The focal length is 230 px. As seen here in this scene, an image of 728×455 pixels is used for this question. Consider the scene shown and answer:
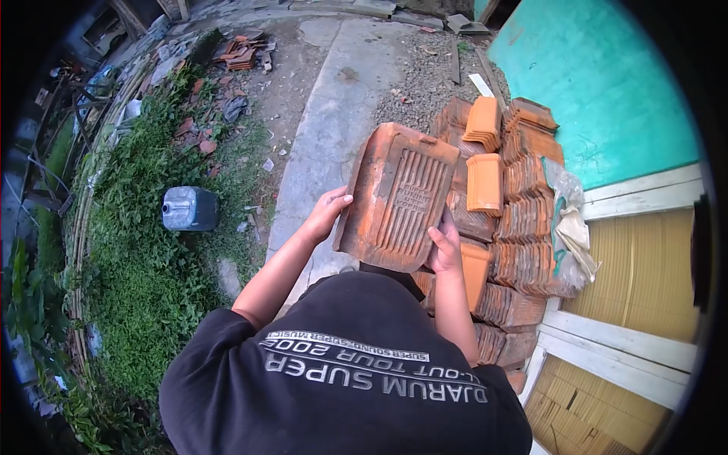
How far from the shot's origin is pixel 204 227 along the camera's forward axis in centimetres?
127.9

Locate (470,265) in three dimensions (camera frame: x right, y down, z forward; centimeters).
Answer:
(51.4, 6.6, 95.3)

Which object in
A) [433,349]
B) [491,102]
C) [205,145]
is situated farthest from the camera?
[205,145]

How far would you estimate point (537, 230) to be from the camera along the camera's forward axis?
0.75m

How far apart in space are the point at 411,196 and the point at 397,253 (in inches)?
4.72

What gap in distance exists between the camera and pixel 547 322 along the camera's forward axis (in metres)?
0.84

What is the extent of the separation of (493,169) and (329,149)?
1.11 metres

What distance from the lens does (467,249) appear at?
956 millimetres

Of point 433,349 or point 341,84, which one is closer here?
point 433,349

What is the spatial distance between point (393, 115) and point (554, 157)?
114.8cm

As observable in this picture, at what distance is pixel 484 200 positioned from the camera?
0.91 metres

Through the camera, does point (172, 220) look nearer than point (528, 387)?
No

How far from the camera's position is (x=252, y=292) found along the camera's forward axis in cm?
42.8

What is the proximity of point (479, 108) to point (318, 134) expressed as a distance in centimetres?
111.4

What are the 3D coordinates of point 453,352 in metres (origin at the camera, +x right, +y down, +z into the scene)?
(0.140, 0.145, 0.288)

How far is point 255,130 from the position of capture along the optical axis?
156.4 cm

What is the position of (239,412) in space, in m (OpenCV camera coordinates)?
(-0.102, 0.144, 0.151)

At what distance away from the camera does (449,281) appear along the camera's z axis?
0.49 metres

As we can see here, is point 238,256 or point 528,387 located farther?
point 238,256

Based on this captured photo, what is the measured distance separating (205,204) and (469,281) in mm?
1557

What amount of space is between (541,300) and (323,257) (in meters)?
1.33

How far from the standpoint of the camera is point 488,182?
35.94 inches

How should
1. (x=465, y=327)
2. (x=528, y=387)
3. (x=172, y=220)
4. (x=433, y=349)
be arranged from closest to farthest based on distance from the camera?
(x=433, y=349)
(x=465, y=327)
(x=528, y=387)
(x=172, y=220)
